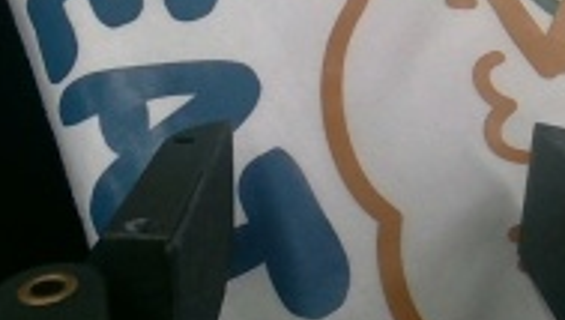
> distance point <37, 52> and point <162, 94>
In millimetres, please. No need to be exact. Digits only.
28
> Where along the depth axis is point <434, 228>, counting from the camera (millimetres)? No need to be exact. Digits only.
109
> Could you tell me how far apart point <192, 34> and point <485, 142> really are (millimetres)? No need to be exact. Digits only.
58
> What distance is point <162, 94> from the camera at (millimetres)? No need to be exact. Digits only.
119
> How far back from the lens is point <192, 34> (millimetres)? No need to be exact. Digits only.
123
